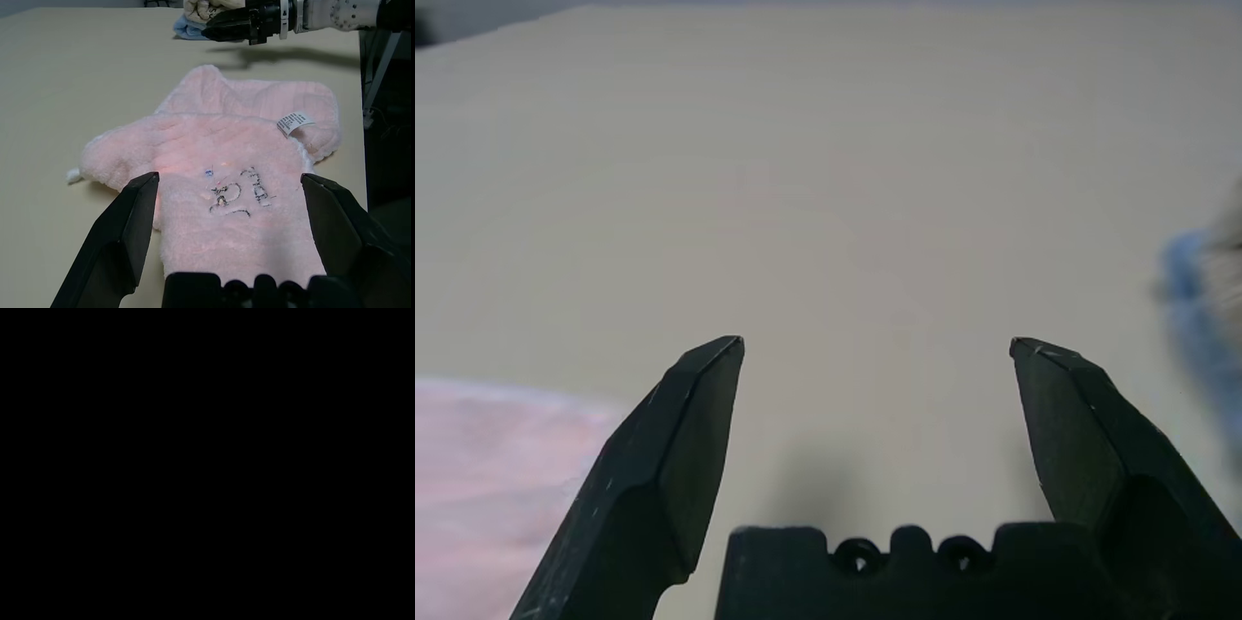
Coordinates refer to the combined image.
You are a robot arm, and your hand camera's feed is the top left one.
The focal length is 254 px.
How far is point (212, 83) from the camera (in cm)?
37.2
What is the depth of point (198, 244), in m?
0.149
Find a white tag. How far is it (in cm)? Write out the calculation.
Position in the image: (293, 122)
Endpoints: (280, 129), (307, 115)
Size in the image = √((307 − 280)² + (129 − 115)²) = 30 px
True size ≈ 2.5 cm
Distance = focal length × true size / size in the image = 254 × 2.5 / 30 = 21.2 cm
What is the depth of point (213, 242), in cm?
15.2
